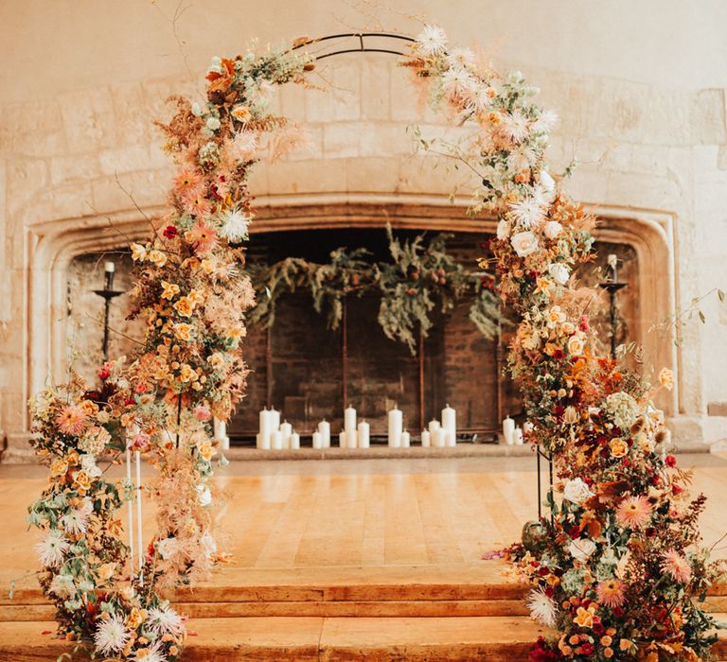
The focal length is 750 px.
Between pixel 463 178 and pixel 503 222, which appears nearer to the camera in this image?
pixel 503 222

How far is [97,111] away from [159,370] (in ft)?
12.7

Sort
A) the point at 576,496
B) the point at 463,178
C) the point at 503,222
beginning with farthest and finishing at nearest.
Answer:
the point at 463,178 > the point at 503,222 > the point at 576,496

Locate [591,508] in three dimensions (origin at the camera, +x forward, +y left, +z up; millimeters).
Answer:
(2605, -792, -617)

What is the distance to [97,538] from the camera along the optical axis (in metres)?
2.83

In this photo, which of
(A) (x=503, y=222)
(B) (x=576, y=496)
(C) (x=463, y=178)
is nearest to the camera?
(B) (x=576, y=496)

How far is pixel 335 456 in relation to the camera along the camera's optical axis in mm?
6316

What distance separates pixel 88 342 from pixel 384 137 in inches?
128

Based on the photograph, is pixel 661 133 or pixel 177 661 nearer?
pixel 177 661

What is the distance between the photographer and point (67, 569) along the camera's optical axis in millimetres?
2713

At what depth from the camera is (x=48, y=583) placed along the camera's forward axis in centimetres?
277

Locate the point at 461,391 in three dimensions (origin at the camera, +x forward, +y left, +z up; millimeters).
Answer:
(7047, -922, -565)

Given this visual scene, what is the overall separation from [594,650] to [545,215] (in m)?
1.71

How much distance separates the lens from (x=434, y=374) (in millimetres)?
7035

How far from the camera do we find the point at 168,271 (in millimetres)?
3174

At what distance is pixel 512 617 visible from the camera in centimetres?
301

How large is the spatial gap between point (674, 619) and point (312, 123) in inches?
181

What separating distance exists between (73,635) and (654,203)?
17.4ft

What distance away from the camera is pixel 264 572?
3.24 m

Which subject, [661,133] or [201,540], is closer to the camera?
[201,540]

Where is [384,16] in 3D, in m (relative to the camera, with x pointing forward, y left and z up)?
(5.89, -0.17, 2.48)

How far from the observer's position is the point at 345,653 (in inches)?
108

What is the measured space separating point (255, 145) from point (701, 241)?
435 centimetres
